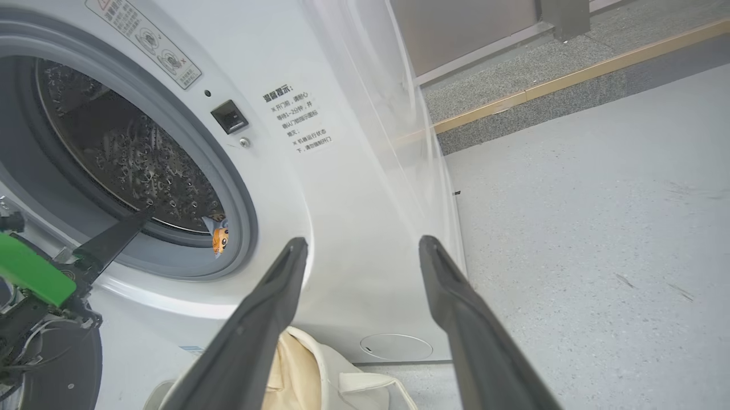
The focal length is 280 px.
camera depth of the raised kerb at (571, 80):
71 centimetres
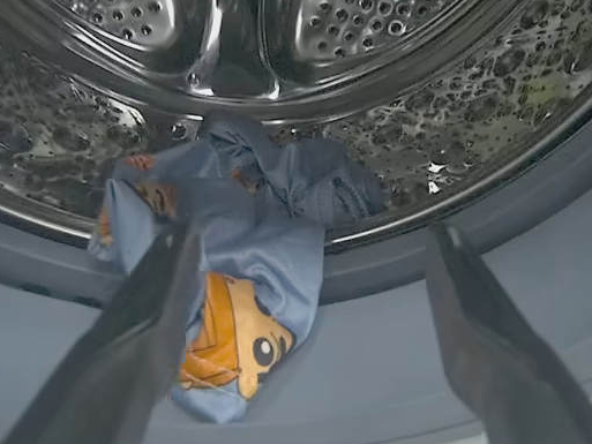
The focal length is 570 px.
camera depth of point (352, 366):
18 centimetres
